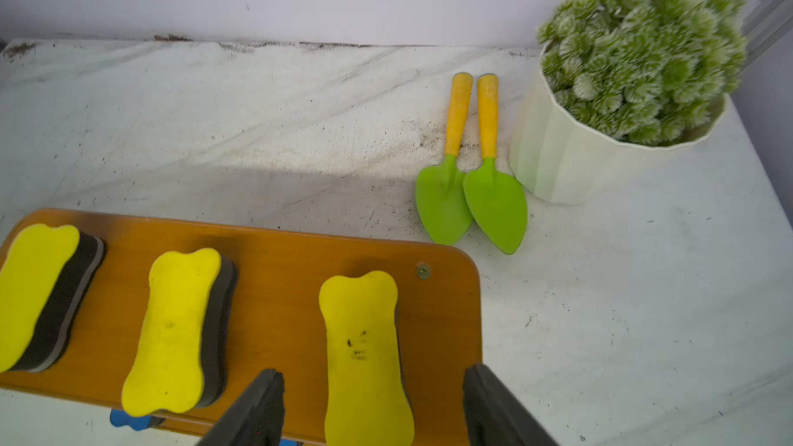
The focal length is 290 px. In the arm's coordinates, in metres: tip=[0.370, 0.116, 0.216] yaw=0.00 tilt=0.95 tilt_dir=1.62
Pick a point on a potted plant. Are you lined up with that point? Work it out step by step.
Potted plant: at (645, 40)
Going straight down, the gripper lands at: (378, 382)
Offset right in the picture ~ 0.183 m
Offset up in the picture ~ 0.192 m
Picture right, in the arm's axes = (cos(yaw), sin(yaw)) = (cos(0.00), sin(0.00)) = (1.000, 0.000)
Picture up, in the arm's axes = (-sin(yaw), cos(yaw)) = (0.000, 1.000)
Move = offset right * picture right + offset up * picture up = 0.183 * (1.000, 0.000) + 0.192 * (0.000, 1.000) = (0.183, 0.192) m
Goal = tip + move = (0.370, 0.116) + (0.183, 0.192) = (0.553, 0.308) m
Distance to move = sqrt(0.183**2 + 0.192**2) = 0.265 m
Lined up (within 0.02 m)? 0.265 >= 0.02, so no
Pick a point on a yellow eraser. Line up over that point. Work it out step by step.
Yellow eraser: at (368, 423)
Going straight down, the gripper lands at: (378, 382)
Offset right in the picture ~ -0.004 m
Offset up in the picture ~ -0.014 m
Picture right, in the arm's axes = (cos(yaw), sin(yaw)) = (cos(0.00), sin(0.00)) = (1.000, 0.000)
Picture up, in the arm's axes = (-sin(yaw), cos(yaw)) = (0.000, 1.000)
Move = offset right * picture right + offset up * picture up = -0.004 * (1.000, 0.000) + (-0.014) * (0.000, 1.000) = (-0.004, -0.014) m
Goal = tip + move = (0.370, 0.116) + (-0.004, -0.014) = (0.366, 0.102) m
Distance to move = sqrt((-0.004)**2 + (-0.014)**2) = 0.015 m
Lined up already (within 0.02 m)? 0.015 < 0.02, so yes
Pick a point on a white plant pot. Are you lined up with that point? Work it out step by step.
White plant pot: at (566, 161)
Going straight down, the gripper lands at: (378, 382)
Offset right in the picture ~ 0.161 m
Offset up in the picture ~ 0.159 m
Picture right, in the arm's axes = (cos(yaw), sin(yaw)) = (cos(0.00), sin(0.00)) = (1.000, 0.000)
Picture up, in the arm's axes = (-sin(yaw), cos(yaw)) = (0.000, 1.000)
Move = offset right * picture right + offset up * picture up = 0.161 * (1.000, 0.000) + 0.159 * (0.000, 1.000) = (0.161, 0.159) m
Goal = tip + move = (0.370, 0.116) + (0.161, 0.159) = (0.531, 0.275) m
Distance to move = sqrt(0.161**2 + 0.159**2) = 0.226 m
Lined up (within 0.02 m)? 0.226 >= 0.02, so no
